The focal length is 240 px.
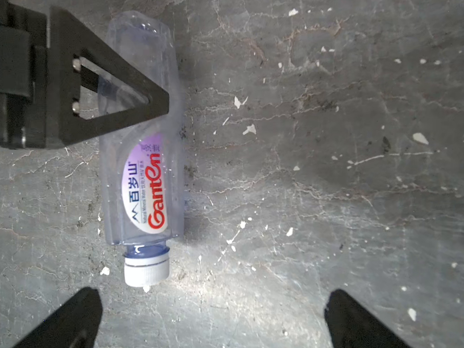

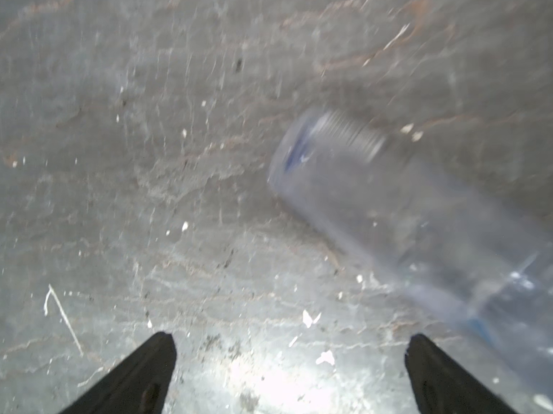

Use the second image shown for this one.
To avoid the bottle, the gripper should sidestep left.
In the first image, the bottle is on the left.
